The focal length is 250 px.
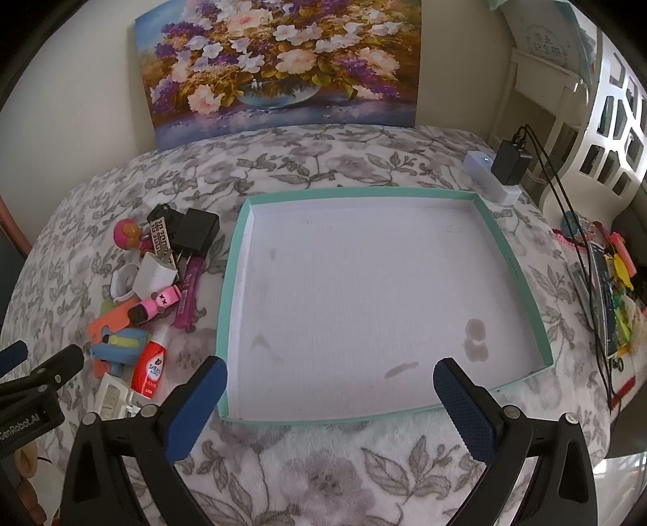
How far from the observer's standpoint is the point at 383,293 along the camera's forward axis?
0.22 meters

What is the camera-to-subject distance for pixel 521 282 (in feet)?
0.66

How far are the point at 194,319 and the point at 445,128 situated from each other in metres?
0.61

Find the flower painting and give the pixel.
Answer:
[279, 61]

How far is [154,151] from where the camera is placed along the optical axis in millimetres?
441

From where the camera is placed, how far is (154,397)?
17.3 centimetres

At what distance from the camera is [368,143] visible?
37.9 centimetres

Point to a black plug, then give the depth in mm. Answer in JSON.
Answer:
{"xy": [497, 170], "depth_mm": 287}

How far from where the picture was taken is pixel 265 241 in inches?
10.17

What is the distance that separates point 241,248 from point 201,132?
0.39 meters

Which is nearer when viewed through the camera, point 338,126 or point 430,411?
point 430,411

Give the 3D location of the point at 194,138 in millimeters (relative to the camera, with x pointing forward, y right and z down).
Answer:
(425, -297, -325)

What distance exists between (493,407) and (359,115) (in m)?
0.52

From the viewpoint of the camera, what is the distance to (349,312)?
21.5 centimetres

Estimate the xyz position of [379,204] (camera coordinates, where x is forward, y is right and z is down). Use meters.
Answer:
(0.278, 0.061, -0.096)

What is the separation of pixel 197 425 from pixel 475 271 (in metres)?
0.27

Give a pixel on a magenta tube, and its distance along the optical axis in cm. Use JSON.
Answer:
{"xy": [188, 293], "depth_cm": 21.9}

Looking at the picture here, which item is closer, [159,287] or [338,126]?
[159,287]

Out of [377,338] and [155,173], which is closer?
[377,338]

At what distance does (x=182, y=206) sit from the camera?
0.30 metres
